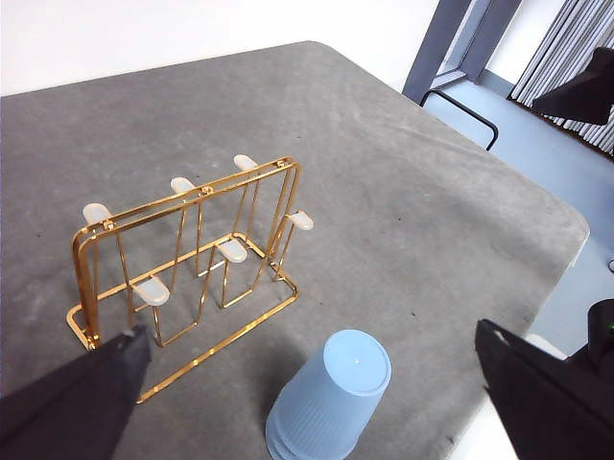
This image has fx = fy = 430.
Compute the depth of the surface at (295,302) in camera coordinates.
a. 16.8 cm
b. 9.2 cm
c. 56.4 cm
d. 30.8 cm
c. 56.4 cm
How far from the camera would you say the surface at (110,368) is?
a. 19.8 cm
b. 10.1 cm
b. 10.1 cm
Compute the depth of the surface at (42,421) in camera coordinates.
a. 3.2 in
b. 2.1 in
a. 3.2 in
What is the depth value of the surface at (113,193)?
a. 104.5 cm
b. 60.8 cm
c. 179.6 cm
b. 60.8 cm
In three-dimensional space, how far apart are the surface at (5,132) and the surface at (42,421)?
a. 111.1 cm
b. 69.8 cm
b. 69.8 cm
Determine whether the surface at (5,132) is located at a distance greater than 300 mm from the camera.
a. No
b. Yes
b. Yes
